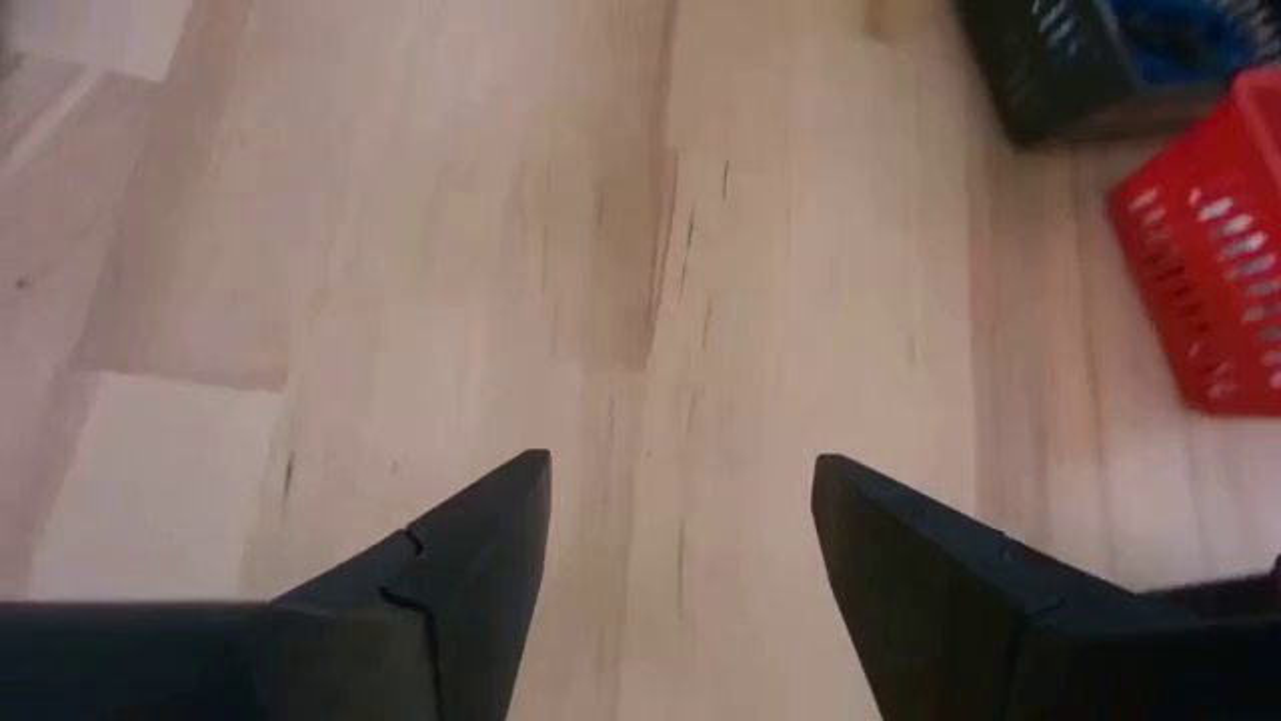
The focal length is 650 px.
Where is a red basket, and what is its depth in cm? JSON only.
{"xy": [1193, 209], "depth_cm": 21.3}
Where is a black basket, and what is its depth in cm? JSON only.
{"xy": [1073, 93], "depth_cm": 21.0}
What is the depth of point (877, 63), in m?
0.23
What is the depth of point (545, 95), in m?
0.20
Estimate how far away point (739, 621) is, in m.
0.17
